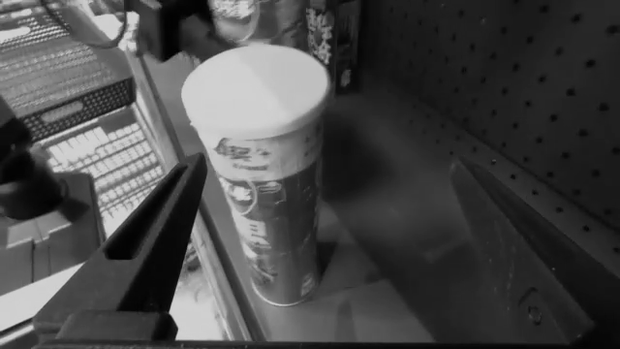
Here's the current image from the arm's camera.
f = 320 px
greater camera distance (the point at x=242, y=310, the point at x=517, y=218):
the point at x=242, y=310
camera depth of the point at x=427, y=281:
12.2 inches
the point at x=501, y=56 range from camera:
12.0 inches
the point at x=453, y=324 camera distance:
11.1 inches
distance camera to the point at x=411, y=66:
16.2 inches
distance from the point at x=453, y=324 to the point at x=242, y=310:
7.6 inches
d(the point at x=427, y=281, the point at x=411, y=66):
10.5 inches
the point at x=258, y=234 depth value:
7.8 inches
